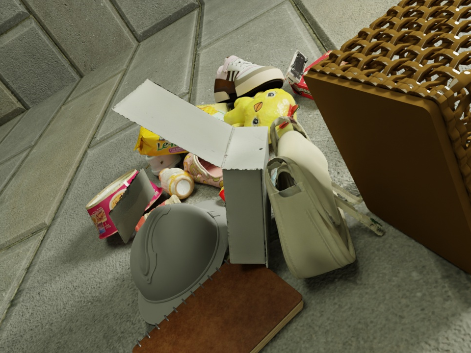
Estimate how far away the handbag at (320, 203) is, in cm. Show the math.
Edges: (282, 116), (380, 236)
True size ≈ 22.3 cm
Apparent size = √((380 - 282)² + (236 - 116)²) = 155 px
Focal length ≈ 450 px
Depth = focal length · true size / apparent size = 450 · 22.3 / 155 = 64.7 cm
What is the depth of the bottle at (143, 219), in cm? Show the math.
Edges: (134, 228), (178, 198)
True size ≈ 11.2 cm
Apparent size = √((178 - 134)² + (228 - 198)²) = 53 px
Depth = focal length · true size / apparent size = 450 · 11.2 / 53 = 95.1 cm
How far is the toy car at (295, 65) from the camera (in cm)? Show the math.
Edges: (303, 53), (290, 84)
True size ≈ 8.0 cm
Apparent size = √((303 - 290)² + (84 - 53)²) = 34 px
Depth = focal length · true size / apparent size = 450 · 8.0 / 34 = 105.9 cm
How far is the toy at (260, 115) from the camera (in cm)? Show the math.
Edges: (224, 115), (295, 115)
True size ≈ 15.6 cm
Apparent size = 295 - 224 = 71 px
Depth = focal length · true size / apparent size = 450 · 15.6 / 71 = 98.9 cm
